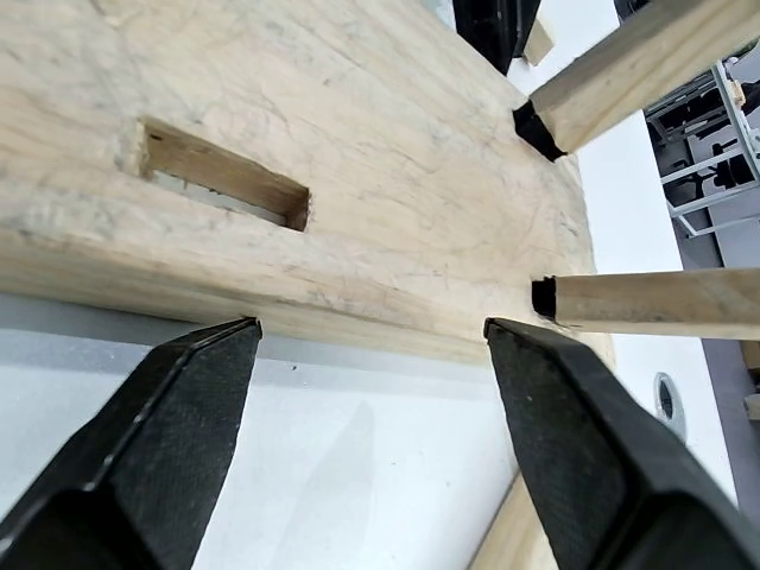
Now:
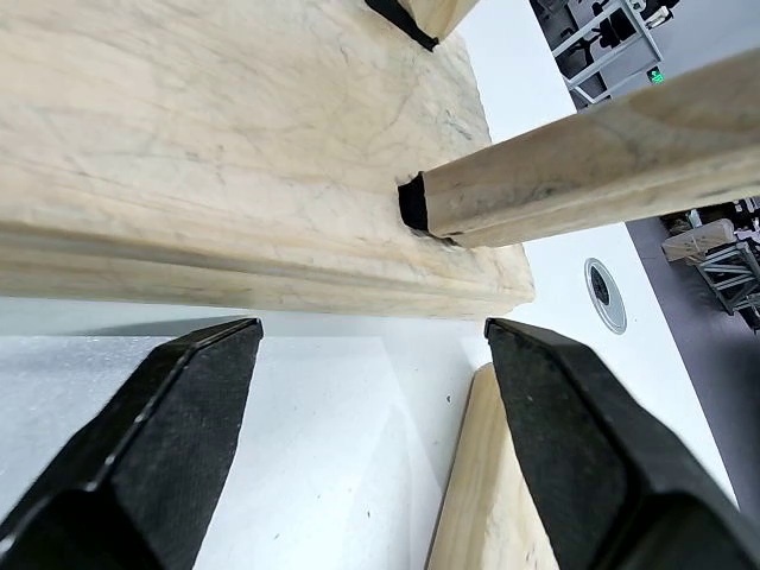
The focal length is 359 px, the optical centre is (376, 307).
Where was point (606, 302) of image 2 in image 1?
[669, 416]
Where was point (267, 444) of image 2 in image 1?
[393, 404]
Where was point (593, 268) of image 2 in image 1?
[662, 382]
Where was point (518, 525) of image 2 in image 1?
hidden
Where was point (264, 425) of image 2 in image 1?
[394, 391]
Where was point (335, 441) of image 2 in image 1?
[432, 423]
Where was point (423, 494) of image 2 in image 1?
[481, 495]
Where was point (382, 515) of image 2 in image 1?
[451, 494]
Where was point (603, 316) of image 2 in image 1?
hidden
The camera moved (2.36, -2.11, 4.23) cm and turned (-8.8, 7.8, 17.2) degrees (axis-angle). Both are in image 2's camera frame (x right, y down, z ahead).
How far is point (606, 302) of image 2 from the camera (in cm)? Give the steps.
In image 1: (669, 416)
Lens distortion: small
With the camera's turn undone = (669, 416) rotated by (8.8, -7.8, -17.2) degrees = (601, 278)
Disparity in y = 278 − 302 = -24 px
Pixels from centre = 278 − 307 = -29 px
Depth = (focal length × move down − pixels from centre × move ahead) / disparity = (359 × (-2.11) − (-29) × 4.23) / (-24) = (-757.49 − (-122.67)) / (-24) = -634.82 / (-24) = 26.5 cm
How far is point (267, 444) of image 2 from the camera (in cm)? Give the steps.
In image 1: (393, 404)
Lens distortion: small
With the camera's turn undone = (393, 404) rotated by (8.8, -7.8, -17.2) degrees = (364, 346)
Disparity in y = 346 − 444 = -98 px
Pixels from centre = 346 − 307 = 39 px
Depth = (focal length × move down − pixels from centre × move ahead) / disparity = (359 × (-2.11) − 39 × 4.23) / (-98) = (-757.49 − 164.97) / (-98) = -922.46 / (-98) = 9.4 cm
